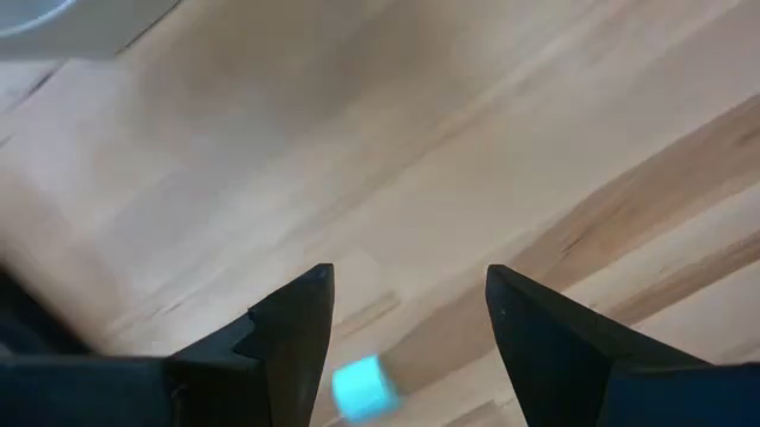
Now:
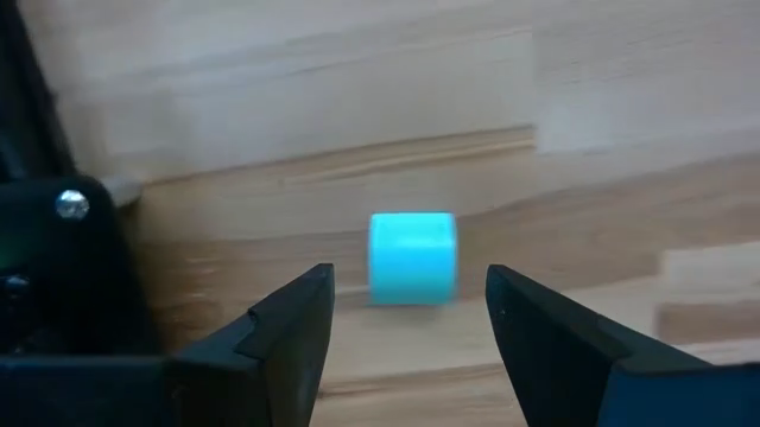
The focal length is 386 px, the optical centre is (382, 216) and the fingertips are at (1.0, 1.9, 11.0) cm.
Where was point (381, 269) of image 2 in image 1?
[346, 406]
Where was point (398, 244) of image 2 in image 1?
[351, 387]
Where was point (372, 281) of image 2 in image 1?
[342, 415]
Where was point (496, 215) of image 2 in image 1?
[403, 343]
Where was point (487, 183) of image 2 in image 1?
[386, 330]
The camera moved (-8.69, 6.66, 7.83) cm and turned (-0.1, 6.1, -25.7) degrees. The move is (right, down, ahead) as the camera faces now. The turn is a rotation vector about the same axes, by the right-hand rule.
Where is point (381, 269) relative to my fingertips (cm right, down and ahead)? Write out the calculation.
Match in image 1: (346, 406)
Lens distortion: small
Corrected for the turn = (346, 406) rotated by (0.1, -6.1, 25.7) degrees = (224, 366)
Parallax in x = 224 - 381 = -157 px
Pixels from centre = 224 - 382 = -158 px
Depth = (focal length × move right - pixels from centre × move ahead) / parallax = (386 × (-8.69) - (-158) × 7.83) / (-157) = (-3354.34 - (-1237.14)) / (-157) = -2117.2 / (-157) = 13.5 cm
Right of the camera = (x - centre x) × depth / focal length = (381 - 382) × 13.5 / 386 = 0.0 cm
Down from the camera = (y - centre y) × depth / focal length = (269 - 216) × 13.5 / 386 = 1.9 cm
From the fingertips = (right, down, depth) - fingertips = (0.0, 1.9, 13.5) - (1.0, 1.9, 11.0) = (-1.0, 0.0, 2.5) cm
Is that point where the fingertips would close? no
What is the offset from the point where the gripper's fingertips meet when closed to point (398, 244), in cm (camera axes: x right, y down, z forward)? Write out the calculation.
Match in image 1: (351, 387)
Lens distortion: small
Corrected for the turn = (351, 387) rotated by (0.1, -6.1, 25.7) degrees = (237, 350)
Parallax in x = 237 - 398 = -161 px
Pixels from centre = 237 - 382 = -145 px
Depth = (focal length × move right - pixels from centre × move ahead) / parallax = (386 × (-8.69) - (-145) × 7.83) / (-161) = (-3354.34 - (-1135.35)) / (-161) = -2218.99 / (-161) = 13.8 cm
Right of the camera = (x - centre x) × depth / focal length = (398 - 382) × 13.8 / 386 = 0.6 cm
Down from the camera = (y - centre y) × depth / focal length = (244 - 216) × 13.8 / 386 = 1.0 cm
From the fingertips = (right, down, depth) - fingertips = (0.6, 1.0, 13.8) - (1.0, 1.9, 11.0) = (-0.4, -0.9, 2.8) cm
Is that point where the fingertips would close? no
